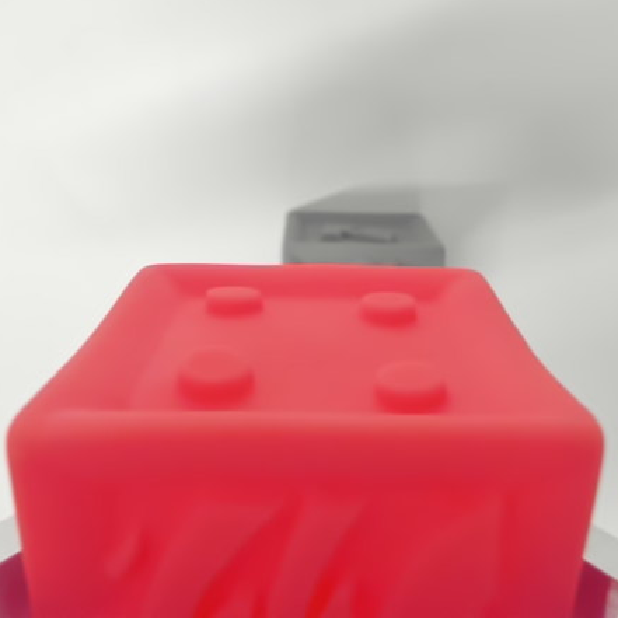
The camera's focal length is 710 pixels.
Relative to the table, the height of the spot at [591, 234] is 0 millimeters.
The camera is 276 millimeters above the table.
